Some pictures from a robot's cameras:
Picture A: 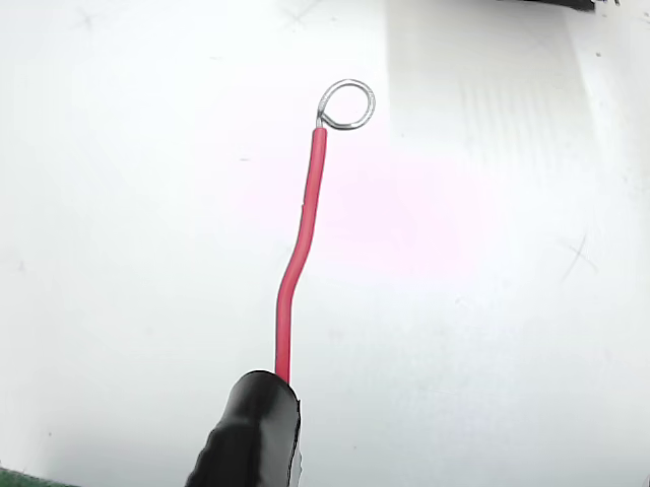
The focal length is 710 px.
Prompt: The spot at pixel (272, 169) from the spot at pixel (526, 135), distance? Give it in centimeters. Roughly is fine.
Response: 11 cm

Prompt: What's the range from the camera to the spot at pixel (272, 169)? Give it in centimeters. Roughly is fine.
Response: 27 cm

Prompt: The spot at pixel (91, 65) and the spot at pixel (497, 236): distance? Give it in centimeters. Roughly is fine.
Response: 19 cm

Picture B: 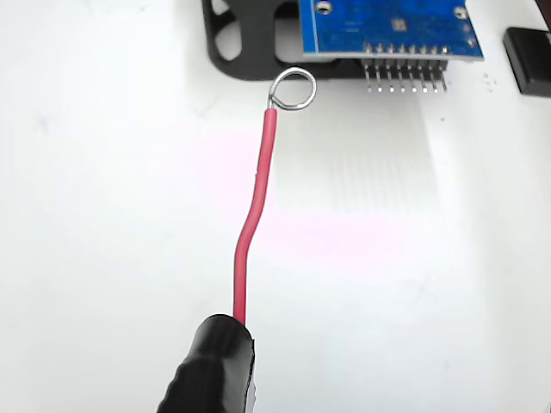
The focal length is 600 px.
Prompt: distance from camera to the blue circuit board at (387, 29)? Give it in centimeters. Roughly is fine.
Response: 27 cm

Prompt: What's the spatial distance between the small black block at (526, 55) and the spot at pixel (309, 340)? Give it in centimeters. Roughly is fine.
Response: 23 cm

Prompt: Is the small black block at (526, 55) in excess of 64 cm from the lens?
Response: no

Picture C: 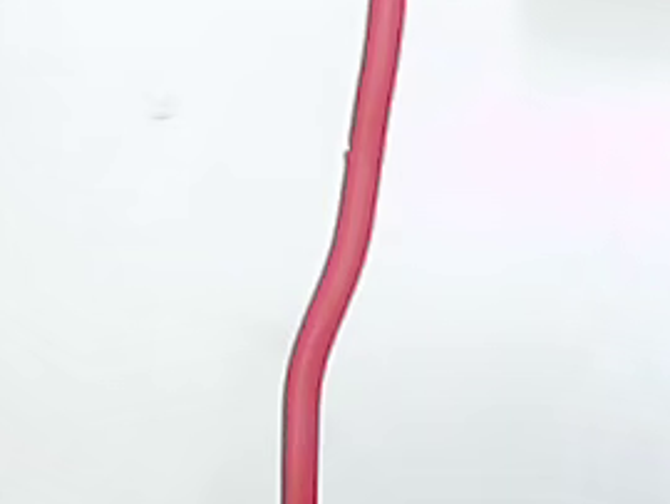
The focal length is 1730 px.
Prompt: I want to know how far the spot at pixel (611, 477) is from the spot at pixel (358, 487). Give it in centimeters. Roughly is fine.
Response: 4 cm

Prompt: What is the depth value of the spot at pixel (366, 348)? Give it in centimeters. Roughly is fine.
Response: 25 cm

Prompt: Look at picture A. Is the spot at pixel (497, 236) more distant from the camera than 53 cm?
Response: no

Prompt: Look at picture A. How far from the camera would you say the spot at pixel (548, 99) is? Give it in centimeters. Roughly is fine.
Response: 29 cm

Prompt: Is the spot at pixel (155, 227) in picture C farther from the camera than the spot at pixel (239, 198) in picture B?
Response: no

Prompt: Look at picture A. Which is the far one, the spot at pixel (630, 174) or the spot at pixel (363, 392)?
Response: the spot at pixel (630, 174)

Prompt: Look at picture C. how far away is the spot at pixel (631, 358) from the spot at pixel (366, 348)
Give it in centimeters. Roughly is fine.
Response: 4 cm

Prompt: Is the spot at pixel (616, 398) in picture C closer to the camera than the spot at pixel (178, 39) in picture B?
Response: yes

